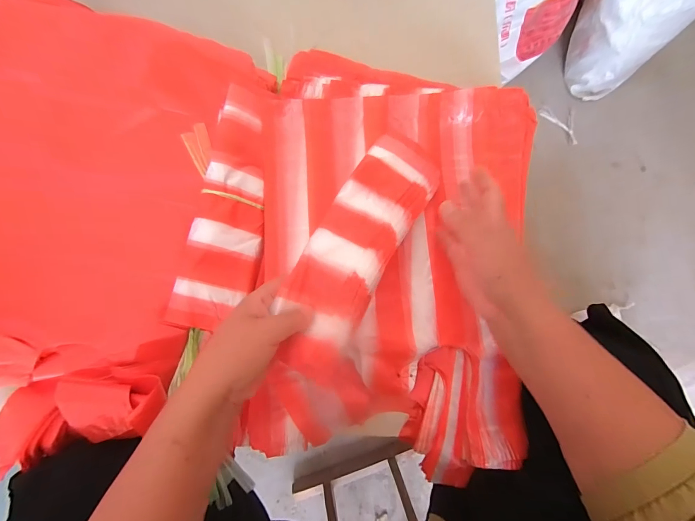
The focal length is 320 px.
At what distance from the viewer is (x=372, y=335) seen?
374 millimetres

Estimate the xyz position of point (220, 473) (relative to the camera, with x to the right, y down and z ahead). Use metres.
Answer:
(-0.145, 0.244, 0.364)

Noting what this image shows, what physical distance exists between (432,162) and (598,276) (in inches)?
29.51

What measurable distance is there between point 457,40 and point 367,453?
0.869 m

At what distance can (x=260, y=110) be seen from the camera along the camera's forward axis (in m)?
0.407

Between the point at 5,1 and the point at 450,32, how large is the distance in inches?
24.48

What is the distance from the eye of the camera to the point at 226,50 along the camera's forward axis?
413 mm

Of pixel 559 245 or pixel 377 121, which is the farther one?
pixel 559 245

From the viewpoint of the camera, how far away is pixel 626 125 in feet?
3.007

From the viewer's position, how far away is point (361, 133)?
417 millimetres

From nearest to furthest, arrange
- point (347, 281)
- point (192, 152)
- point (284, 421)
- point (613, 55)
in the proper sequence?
point (347, 281), point (284, 421), point (192, 152), point (613, 55)

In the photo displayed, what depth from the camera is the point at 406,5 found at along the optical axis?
0.525 metres

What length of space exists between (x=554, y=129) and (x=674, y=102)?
13.61 inches

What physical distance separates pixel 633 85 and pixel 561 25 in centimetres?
31.4

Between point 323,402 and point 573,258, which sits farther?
point 573,258

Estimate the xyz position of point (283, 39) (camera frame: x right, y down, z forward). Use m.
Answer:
(-0.110, -0.381, 0.549)

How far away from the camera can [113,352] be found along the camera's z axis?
1.195ft

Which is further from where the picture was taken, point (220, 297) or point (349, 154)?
point (349, 154)

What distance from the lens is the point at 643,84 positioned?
0.927 meters

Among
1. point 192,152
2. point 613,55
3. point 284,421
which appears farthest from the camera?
point 613,55

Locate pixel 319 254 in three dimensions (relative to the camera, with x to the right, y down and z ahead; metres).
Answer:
(-0.028, -0.006, 0.320)

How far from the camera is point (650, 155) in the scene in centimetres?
90.5

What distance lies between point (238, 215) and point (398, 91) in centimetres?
25.7
